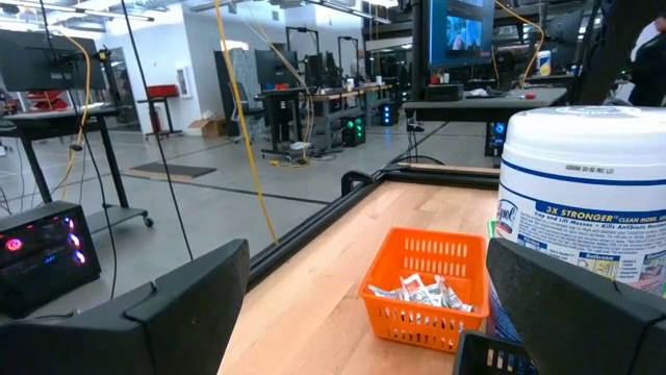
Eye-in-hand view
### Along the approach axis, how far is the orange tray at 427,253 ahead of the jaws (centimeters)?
25.9 centimeters from the fingertips.

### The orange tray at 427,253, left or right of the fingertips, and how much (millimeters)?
99 millimeters to the right to line up with the orange tray at 427,253.

